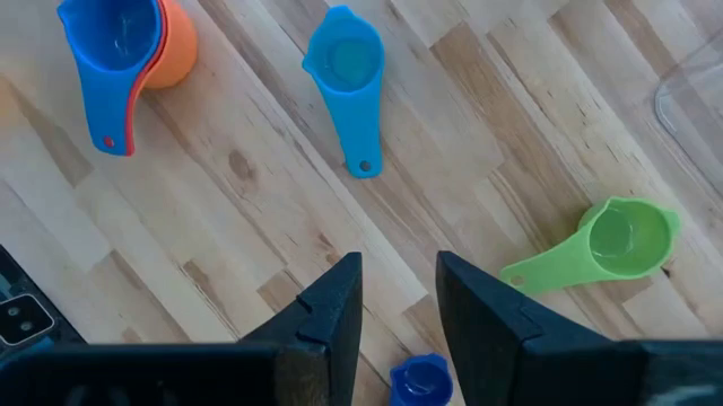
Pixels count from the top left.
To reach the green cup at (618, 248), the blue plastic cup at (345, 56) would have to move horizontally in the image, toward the right.
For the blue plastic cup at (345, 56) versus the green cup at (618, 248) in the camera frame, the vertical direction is up.
